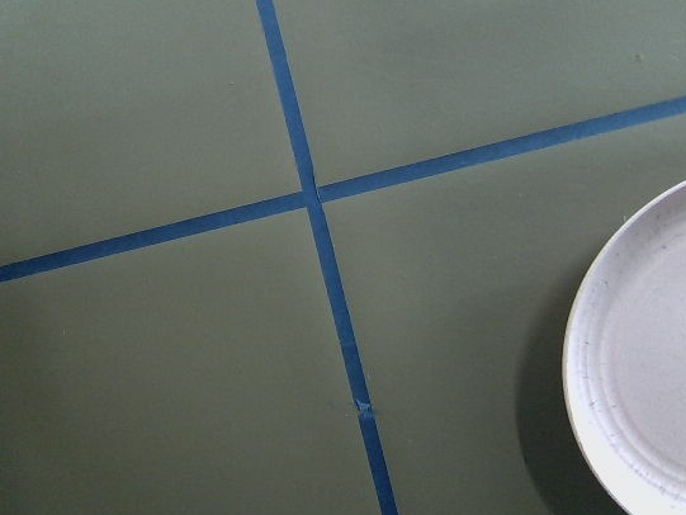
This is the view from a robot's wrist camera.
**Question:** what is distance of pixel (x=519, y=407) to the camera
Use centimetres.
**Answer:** 36.0 cm

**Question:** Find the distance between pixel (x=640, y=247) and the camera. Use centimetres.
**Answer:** 34.5 cm

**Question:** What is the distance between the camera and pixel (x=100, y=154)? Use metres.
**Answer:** 0.360 m

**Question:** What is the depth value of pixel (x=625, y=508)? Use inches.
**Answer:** 13.0 in

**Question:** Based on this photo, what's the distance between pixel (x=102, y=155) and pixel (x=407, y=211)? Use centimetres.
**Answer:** 19.1 cm

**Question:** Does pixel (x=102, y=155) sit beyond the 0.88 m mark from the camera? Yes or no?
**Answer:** No

